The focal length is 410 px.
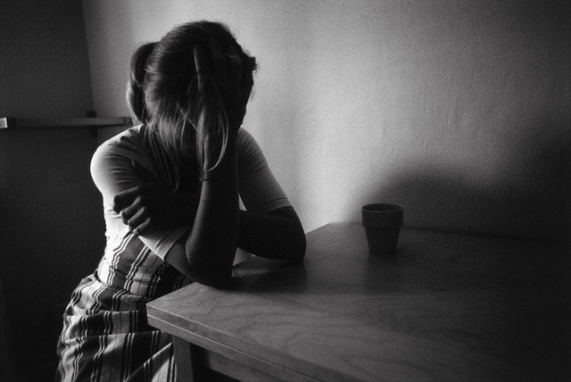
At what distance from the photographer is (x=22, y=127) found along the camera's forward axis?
4.69ft

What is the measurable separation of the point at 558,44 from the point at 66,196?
1.80m

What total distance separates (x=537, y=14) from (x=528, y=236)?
0.47 m

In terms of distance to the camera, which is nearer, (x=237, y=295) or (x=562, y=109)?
(x=237, y=295)

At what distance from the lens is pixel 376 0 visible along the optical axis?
1040mm

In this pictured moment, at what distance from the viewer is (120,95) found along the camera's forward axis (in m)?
1.72

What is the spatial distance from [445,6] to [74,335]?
1.08 meters

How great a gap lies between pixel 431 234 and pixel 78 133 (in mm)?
1540

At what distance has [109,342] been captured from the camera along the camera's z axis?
31.5 inches

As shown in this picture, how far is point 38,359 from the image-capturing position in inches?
65.6

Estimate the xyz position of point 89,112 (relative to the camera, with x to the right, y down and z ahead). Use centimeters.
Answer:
(-86, -34, 182)

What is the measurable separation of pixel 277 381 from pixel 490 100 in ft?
2.48

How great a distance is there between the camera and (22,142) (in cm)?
162

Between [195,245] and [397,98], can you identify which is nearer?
[195,245]

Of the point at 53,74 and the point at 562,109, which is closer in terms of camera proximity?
the point at 562,109

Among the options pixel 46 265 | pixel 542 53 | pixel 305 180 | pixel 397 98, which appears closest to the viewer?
pixel 542 53

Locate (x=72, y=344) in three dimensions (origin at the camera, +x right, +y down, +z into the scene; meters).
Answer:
(-0.43, 0.31, 0.84)

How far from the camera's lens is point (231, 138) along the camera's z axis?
0.77 meters

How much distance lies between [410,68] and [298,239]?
519mm

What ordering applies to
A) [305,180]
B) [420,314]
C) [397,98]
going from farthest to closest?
[305,180]
[397,98]
[420,314]

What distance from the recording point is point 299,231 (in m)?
0.85

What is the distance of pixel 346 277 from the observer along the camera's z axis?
73cm

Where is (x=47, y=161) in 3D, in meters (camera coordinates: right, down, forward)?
(-0.98, -0.12, 1.71)
